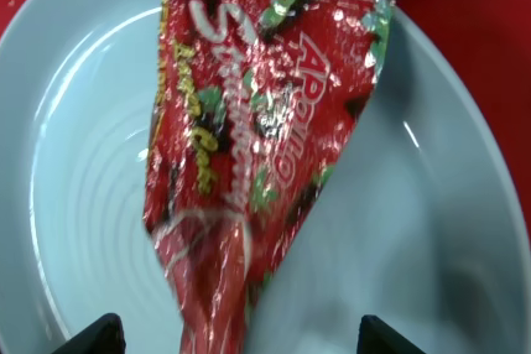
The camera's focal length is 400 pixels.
> For alignment with the pale blue plate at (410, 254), how should the TCP move sideways and vertically in the tool frame? Use a full sentence.
The offset is 1.7 inches to the right and 0.5 inches up.
> Vertically, in the tool's frame, how far is it from the tool tip's line to the red shiny wrapper? Tell me briefly.
Estimate: 2.6 inches up.
> Measured only along the gripper's pointing direction, how far away from the fingertips is the red shiny wrapper? Tell me briefly.
0.8 inches ahead.
